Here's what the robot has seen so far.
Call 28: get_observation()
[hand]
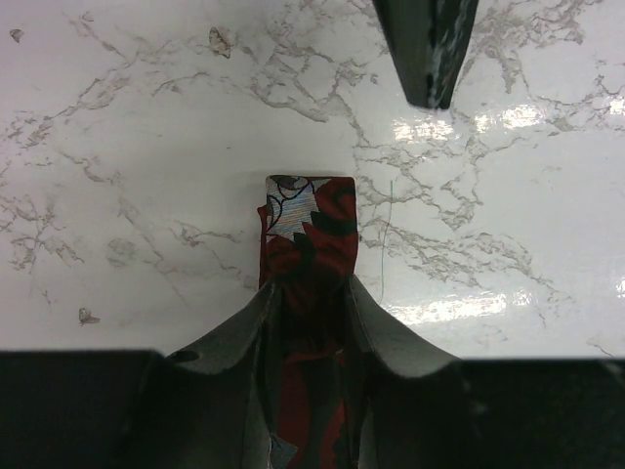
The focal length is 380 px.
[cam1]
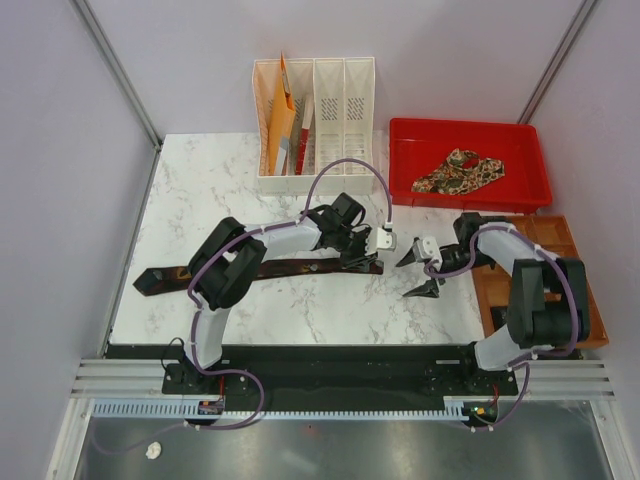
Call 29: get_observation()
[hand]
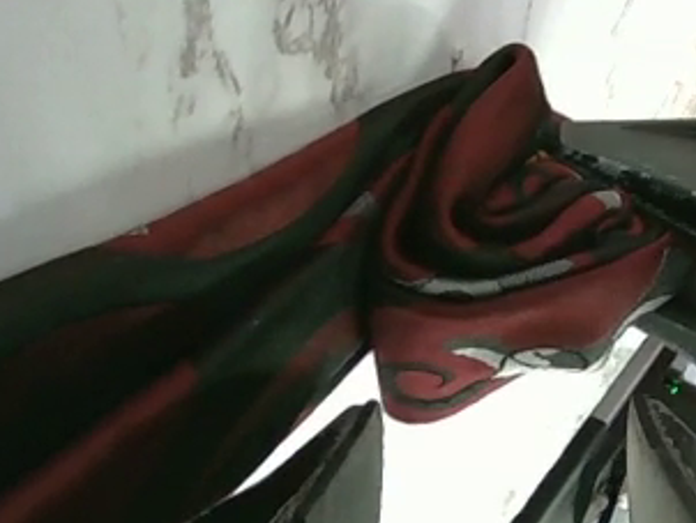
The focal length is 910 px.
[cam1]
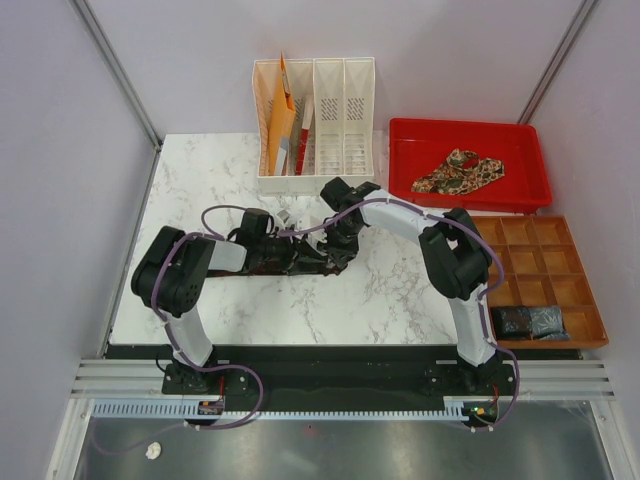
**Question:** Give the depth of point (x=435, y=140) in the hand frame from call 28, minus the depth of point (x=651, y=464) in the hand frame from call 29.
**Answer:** 4.2 cm

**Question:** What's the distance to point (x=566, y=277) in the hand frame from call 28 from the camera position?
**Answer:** 16.3 cm

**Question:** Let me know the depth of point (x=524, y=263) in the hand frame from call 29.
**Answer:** 13.9 cm

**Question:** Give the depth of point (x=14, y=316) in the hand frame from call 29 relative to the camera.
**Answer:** 9.8 cm

